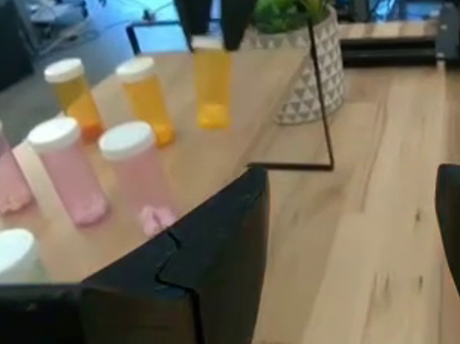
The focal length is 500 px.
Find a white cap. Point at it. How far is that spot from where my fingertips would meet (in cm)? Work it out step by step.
Where the fingertips would meet: at (352, 189), depth: about 11.0 cm
White cap: at (129, 138), depth: about 24.9 cm
Ahead = object depth - fingertip depth = 24.9 - 11.0 = 13.9 cm
Right of the fingertips: about -9.9 cm
Down from the fingertips: about -0.1 cm
Straight-line distance = sqrt(ahead^2 + right^2 + down^2) = sqrt(13.9^2 + (-9.9)^2 + (-0.1)^2) = 17.1 cm
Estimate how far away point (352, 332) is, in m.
0.368
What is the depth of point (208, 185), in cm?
30.7
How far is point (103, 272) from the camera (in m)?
0.062
